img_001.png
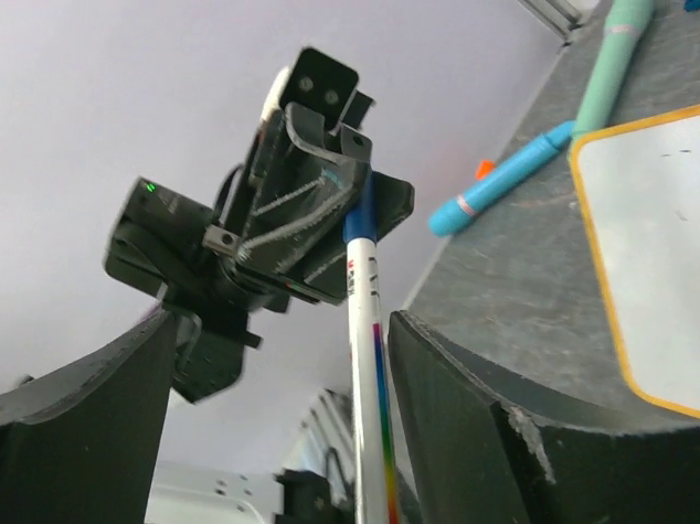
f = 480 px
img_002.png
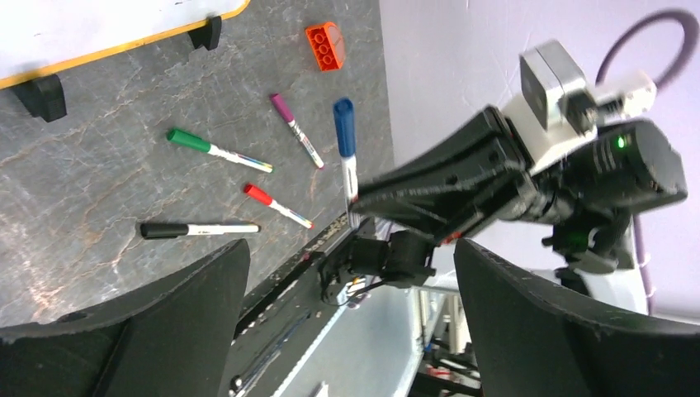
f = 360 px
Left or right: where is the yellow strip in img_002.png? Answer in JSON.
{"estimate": "left"}

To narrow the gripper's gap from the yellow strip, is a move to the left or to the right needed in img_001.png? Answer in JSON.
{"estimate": "right"}

